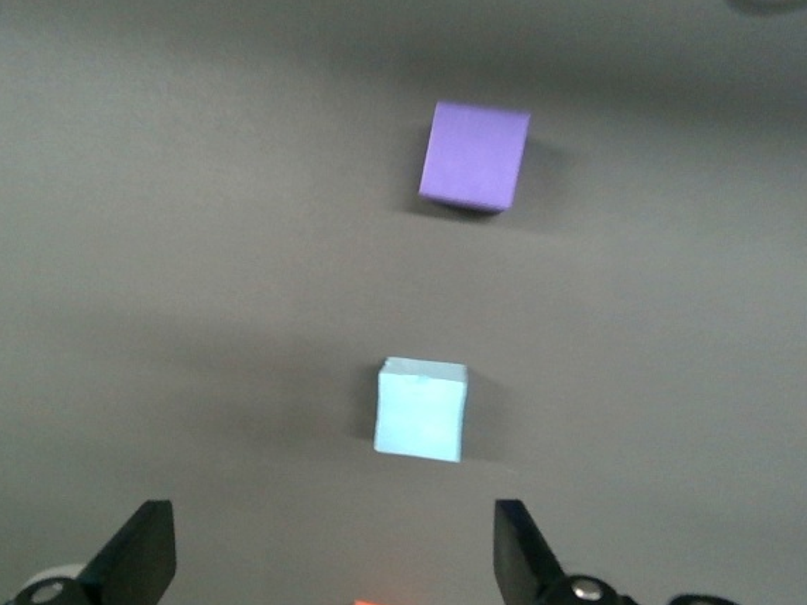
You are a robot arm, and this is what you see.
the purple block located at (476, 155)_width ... 2.5 inches
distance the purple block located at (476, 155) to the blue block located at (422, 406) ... 7.0 inches
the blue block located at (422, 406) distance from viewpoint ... 15.3 inches
